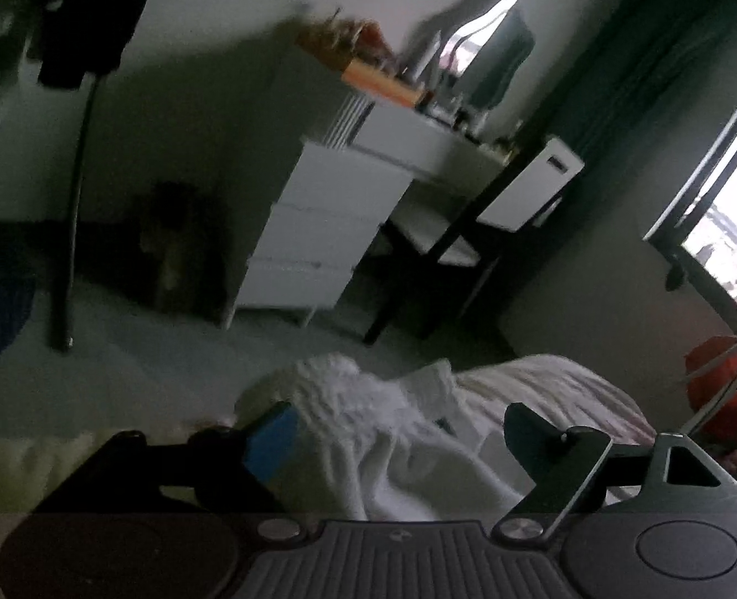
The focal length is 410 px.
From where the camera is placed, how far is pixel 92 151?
1019 mm

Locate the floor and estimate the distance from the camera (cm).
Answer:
(138, 345), 99.5 cm

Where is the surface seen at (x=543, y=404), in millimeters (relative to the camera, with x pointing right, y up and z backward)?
(224, -136, -484)

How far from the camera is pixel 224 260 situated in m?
1.163

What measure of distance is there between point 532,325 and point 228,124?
1.554 m

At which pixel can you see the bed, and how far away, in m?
(553, 384), 0.544 m

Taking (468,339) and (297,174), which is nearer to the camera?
(297,174)

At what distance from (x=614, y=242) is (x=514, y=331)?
64.9cm

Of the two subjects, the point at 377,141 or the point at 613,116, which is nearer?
the point at 377,141

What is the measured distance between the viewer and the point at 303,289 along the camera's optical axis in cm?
121.9

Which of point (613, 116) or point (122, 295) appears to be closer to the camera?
point (122, 295)

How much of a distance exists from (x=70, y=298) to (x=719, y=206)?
8.038 ft

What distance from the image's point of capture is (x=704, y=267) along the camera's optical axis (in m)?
1.276

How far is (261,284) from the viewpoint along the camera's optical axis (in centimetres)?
112.2

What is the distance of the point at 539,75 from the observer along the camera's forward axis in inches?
62.16

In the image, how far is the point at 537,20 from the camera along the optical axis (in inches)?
52.64

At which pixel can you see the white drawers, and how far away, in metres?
(315, 234), 1.086 metres

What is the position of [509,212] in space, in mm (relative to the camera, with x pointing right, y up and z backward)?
(457, 288, -1274)

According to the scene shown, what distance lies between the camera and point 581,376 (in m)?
0.592

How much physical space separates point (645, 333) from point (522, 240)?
0.743 meters
